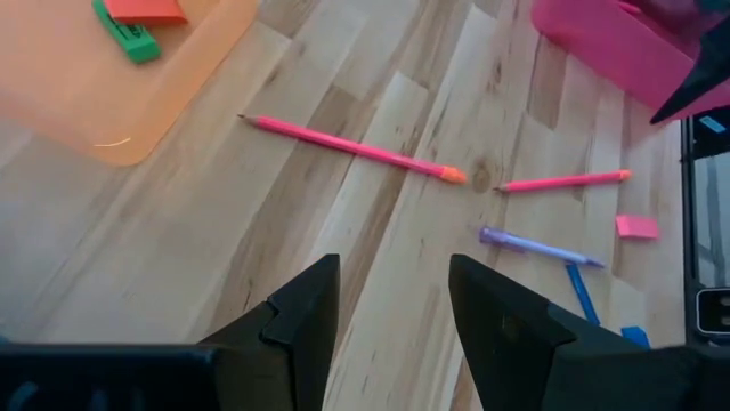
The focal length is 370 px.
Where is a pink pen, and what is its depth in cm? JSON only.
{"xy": [447, 172], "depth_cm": 30.6}
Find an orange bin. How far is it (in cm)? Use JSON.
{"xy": [97, 102], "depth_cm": 23.6}
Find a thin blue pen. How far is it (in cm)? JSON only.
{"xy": [582, 291], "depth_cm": 32.0}
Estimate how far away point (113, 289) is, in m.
0.21
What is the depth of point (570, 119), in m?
0.40
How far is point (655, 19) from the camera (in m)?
0.52
